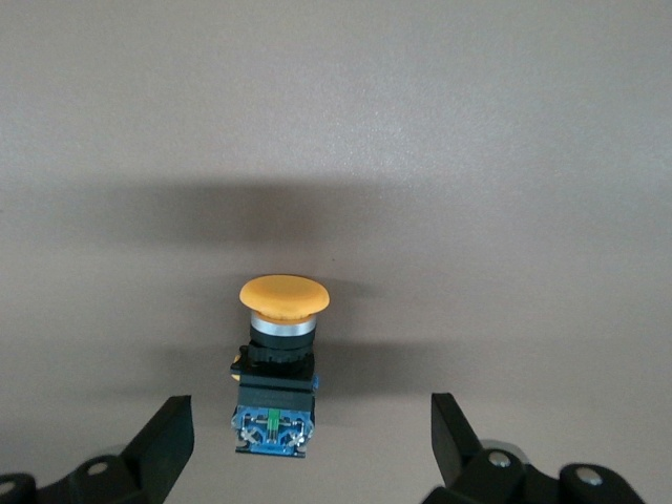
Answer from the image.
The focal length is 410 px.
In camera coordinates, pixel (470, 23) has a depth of 0.179m.
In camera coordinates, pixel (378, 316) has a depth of 0.203m.
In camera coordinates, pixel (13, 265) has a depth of 0.191m.
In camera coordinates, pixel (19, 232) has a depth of 0.188m.
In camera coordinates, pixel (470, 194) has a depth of 0.193m.
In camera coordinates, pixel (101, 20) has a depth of 0.173m.
